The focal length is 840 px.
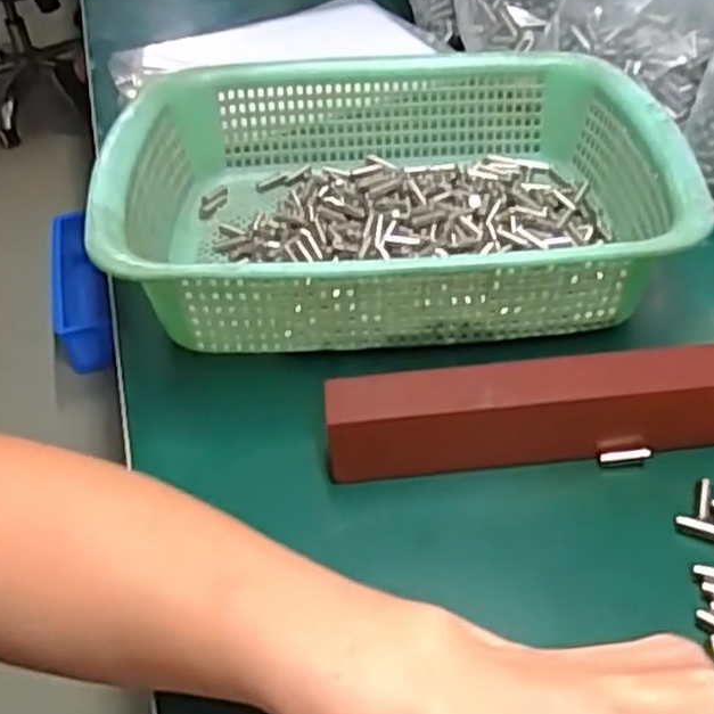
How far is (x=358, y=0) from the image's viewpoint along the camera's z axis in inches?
29.40

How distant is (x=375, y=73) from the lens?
0.52 meters

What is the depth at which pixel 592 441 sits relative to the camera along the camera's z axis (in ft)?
1.20

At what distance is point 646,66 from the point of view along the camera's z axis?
20.28 inches

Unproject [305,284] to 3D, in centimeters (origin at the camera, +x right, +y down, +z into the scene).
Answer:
(-2.2, -3.5, 37.8)

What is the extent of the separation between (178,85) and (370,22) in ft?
0.92

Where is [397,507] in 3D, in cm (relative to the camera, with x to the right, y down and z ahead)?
(1.8, 6.1, 35.8)

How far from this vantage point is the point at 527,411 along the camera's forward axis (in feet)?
1.14

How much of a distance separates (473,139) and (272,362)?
225 millimetres

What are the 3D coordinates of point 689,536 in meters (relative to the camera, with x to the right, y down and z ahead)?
(0.133, 0.070, 0.335)

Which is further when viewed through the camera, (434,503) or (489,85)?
(489,85)

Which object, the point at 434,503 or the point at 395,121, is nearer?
the point at 434,503

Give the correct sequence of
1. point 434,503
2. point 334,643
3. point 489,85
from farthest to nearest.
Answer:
point 489,85
point 434,503
point 334,643

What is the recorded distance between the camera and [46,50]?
2396 millimetres

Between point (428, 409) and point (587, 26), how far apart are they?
32.1 cm

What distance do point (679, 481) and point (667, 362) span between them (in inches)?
1.97

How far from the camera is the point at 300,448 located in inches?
15.07

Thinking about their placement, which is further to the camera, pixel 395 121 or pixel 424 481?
pixel 395 121

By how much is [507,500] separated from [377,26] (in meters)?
0.52

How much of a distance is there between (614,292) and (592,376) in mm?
69

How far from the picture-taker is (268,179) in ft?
1.78

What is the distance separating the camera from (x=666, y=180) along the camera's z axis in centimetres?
40.8

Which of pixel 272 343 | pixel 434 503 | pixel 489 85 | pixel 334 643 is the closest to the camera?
pixel 334 643
